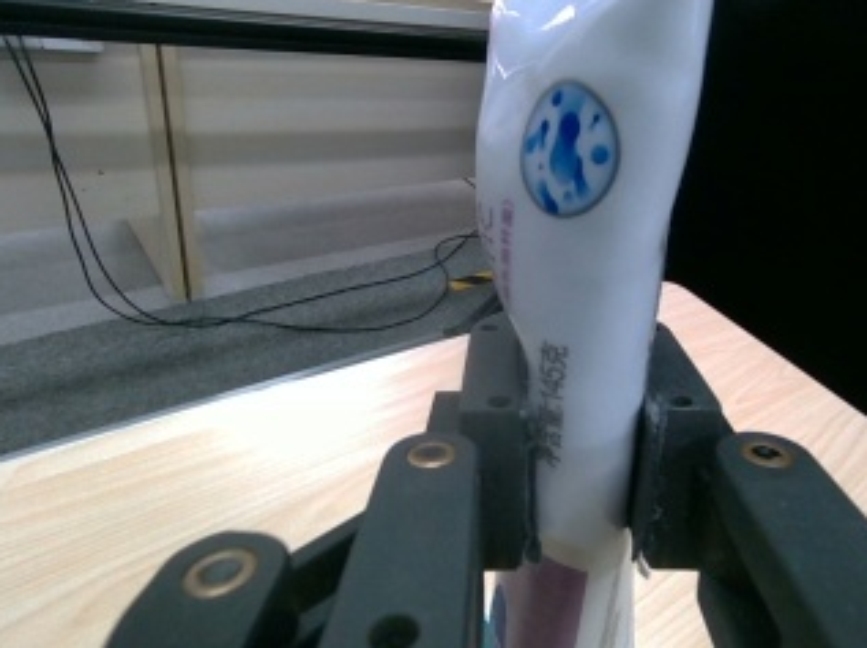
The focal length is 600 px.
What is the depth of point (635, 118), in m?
0.064
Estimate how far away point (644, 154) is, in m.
0.066
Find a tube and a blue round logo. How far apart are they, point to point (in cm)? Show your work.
Tube: at (578, 269), depth: about 7.2 cm
Blue round logo: at (572, 146), depth: about 6.6 cm
Gap in the image plane: about 1.3 cm
Depth gap = 7.2 - 6.6 = 0.6 cm
Distance = sqrt(gap in the image plane^2 + depth gap^2) = sqrt(1.3^2 + 0.6^2) = 1.4 cm
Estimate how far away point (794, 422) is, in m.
0.509
